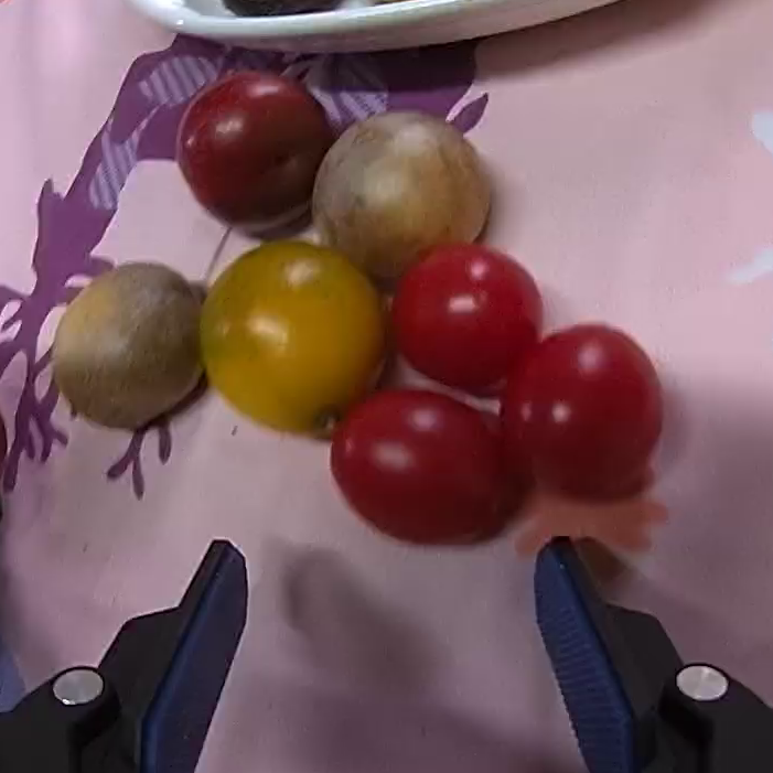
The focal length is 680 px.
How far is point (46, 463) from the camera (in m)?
0.174
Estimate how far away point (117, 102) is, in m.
0.218
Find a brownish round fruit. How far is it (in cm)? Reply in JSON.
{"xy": [401, 192], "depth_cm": 13.6}
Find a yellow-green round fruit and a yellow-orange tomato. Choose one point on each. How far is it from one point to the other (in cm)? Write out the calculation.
Yellow-green round fruit: pixel (129, 344), depth ≈ 14.3 cm
Yellow-orange tomato: pixel (290, 333), depth ≈ 12.7 cm
Difference across the image ≈ 3.9 cm
Depth difference = 14.3 - 12.7 = 1.6 cm
Distance = √(difference across the image² + depth difference²) = √(3.9² + 1.6²) = 4.2 cm
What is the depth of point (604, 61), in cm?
16.5
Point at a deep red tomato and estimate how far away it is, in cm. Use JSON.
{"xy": [251, 148], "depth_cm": 14.8}
